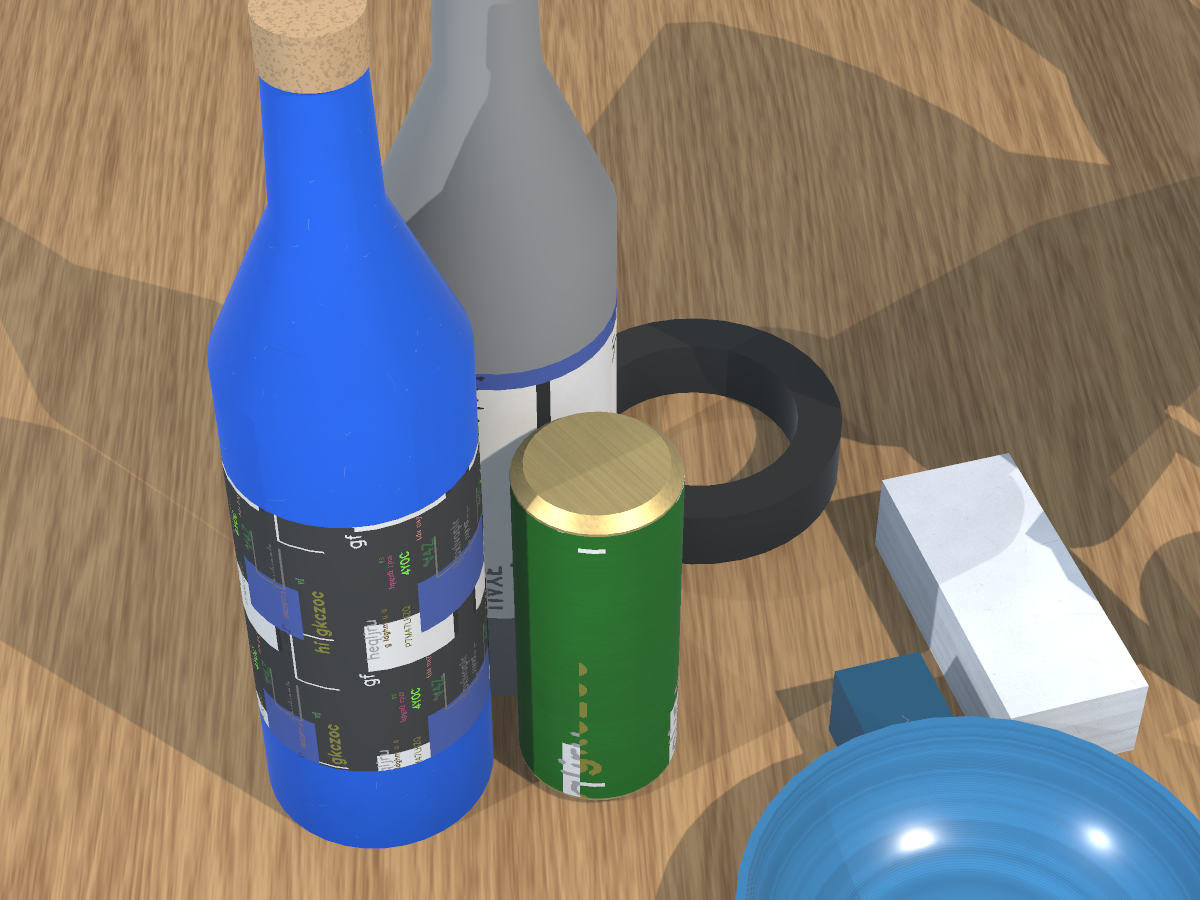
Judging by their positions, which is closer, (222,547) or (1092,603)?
(1092,603)

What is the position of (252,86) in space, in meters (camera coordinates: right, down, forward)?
(-0.157, -0.164, 1.110)

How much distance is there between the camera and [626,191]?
105.5 cm

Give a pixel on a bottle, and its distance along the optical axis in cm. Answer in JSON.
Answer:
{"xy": [351, 463], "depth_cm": 68.3}

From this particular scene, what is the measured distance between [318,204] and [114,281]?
1.262 feet

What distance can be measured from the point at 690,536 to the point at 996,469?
0.112 m

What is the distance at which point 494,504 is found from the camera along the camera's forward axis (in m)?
0.786

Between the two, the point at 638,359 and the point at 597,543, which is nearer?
the point at 597,543

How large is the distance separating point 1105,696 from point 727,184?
13.22 inches

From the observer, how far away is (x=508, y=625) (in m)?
0.826

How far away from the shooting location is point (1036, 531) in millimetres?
862

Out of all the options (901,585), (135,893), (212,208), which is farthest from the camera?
(212,208)

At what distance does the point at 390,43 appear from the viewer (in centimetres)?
113.4

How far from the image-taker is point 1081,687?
2.659 feet

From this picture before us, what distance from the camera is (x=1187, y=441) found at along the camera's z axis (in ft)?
3.093

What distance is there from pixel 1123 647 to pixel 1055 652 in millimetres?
23

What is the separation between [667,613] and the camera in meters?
0.767

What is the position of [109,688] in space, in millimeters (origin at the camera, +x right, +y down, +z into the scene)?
(-170, 83, 854)

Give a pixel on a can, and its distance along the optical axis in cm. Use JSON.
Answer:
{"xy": [597, 602], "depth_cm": 74.7}
